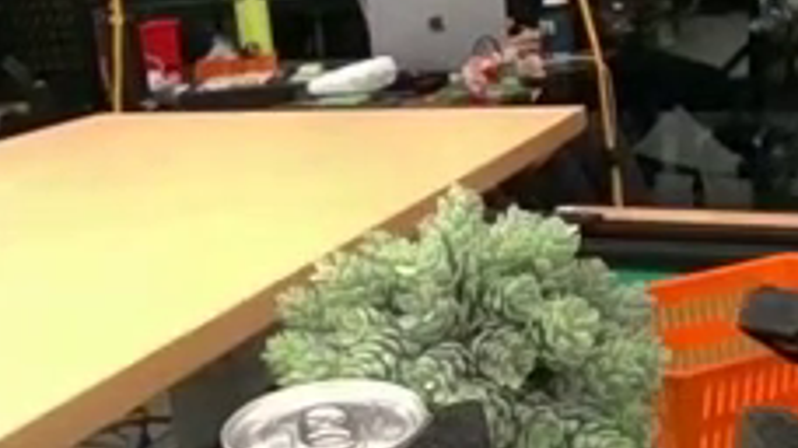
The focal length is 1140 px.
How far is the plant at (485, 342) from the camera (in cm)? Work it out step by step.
True size ≈ 12.8 cm
Endpoints: (349, 253), (642, 445)
Size in the image = √((642 - 349)² + (445 - 253)²) = 350 px
Distance from the camera = focal length × true size / size in the image = 1140 × 12.8 / 350 = 41.7 cm
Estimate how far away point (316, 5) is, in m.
2.944
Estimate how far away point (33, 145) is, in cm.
139.8
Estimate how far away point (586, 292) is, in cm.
41.6
